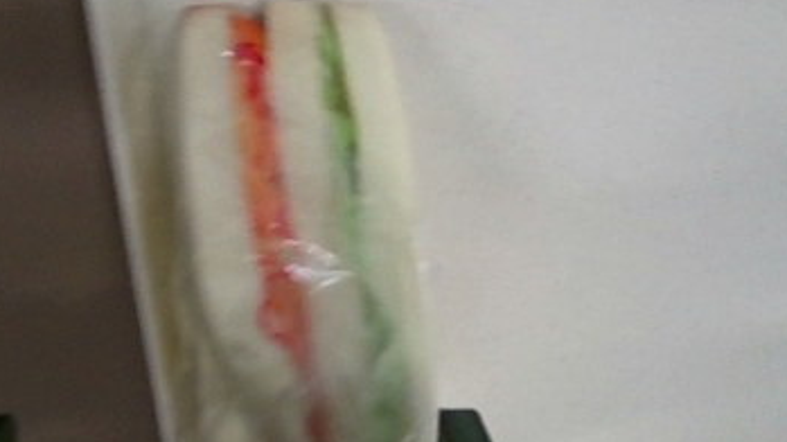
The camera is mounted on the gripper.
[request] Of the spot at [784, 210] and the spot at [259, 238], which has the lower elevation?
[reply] The spot at [784, 210].
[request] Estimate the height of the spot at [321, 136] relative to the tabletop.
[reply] 2.2in.
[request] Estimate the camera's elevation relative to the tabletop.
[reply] 9.0in.
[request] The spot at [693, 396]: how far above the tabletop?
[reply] 0.0in.
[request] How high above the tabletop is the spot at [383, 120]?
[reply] 1.8in.
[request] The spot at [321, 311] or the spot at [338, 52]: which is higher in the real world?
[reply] The spot at [321, 311].
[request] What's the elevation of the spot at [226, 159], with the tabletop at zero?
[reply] 2.4in.
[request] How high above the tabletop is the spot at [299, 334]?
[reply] 3.3in.
